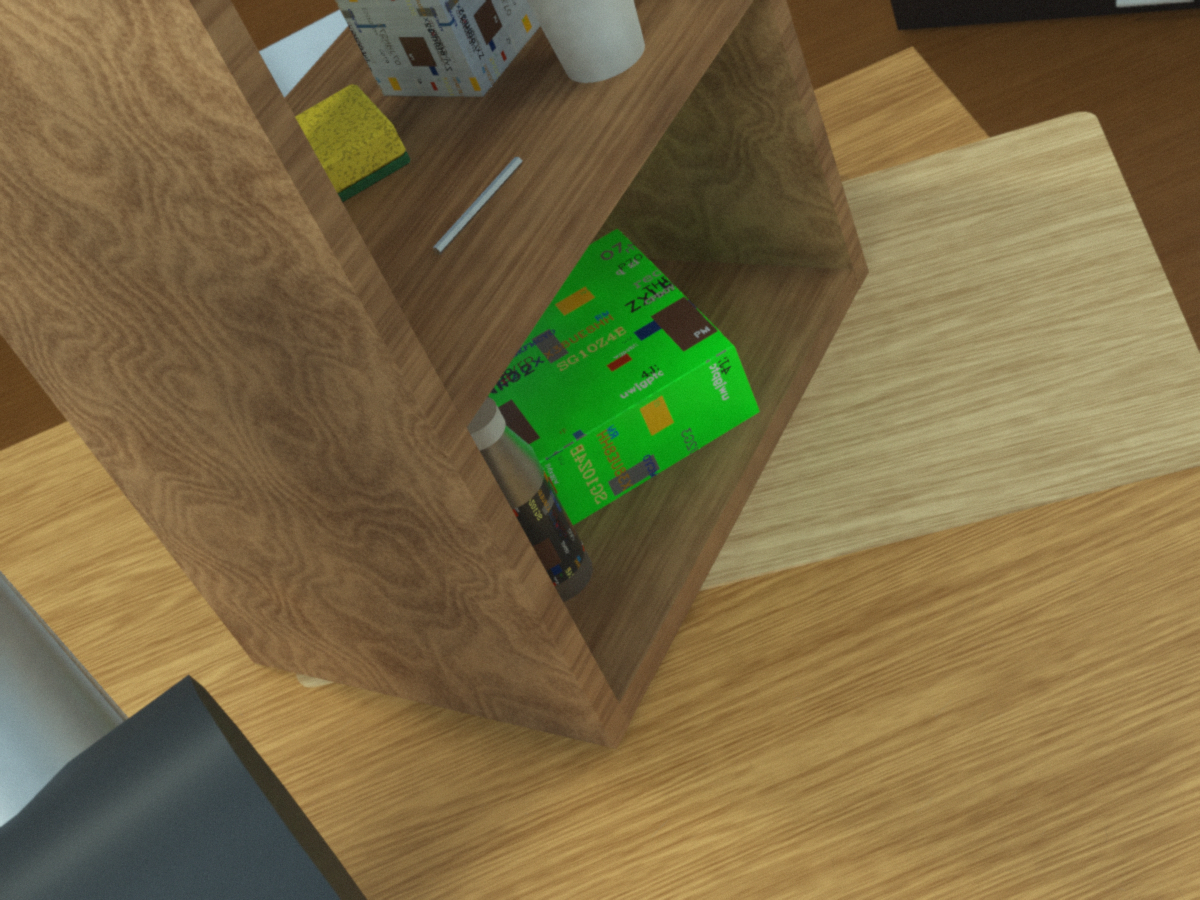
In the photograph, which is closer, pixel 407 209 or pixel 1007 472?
pixel 407 209

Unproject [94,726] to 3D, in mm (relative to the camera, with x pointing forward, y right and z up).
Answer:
(448, -133, -73)

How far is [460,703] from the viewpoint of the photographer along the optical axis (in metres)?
0.983

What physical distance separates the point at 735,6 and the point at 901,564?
0.329 metres

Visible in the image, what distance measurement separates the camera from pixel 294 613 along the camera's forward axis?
3.263 feet

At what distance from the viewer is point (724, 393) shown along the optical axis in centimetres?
103.8

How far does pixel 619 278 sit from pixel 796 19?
1.912m

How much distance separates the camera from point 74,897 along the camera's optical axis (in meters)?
0.384

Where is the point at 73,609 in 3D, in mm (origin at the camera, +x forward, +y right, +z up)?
(1186, -367, -111)

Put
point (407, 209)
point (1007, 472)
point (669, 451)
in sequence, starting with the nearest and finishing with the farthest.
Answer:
point (407, 209) → point (1007, 472) → point (669, 451)

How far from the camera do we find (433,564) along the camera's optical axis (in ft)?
2.850

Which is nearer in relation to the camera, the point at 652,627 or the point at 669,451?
the point at 652,627

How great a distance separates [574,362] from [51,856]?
0.695 m

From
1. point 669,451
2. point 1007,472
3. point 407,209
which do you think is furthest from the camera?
point 669,451

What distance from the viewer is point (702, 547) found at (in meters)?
0.995

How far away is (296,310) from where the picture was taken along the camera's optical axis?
2.452 ft

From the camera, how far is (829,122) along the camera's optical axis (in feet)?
4.228

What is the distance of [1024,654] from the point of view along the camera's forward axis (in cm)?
88.9

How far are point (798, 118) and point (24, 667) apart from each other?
0.705m

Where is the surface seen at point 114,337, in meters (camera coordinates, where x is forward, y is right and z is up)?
(0.842, -0.240, 0.056)

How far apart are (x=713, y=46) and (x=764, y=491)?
26.8 cm

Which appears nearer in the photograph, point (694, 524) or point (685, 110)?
point (694, 524)

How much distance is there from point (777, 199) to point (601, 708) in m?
0.377
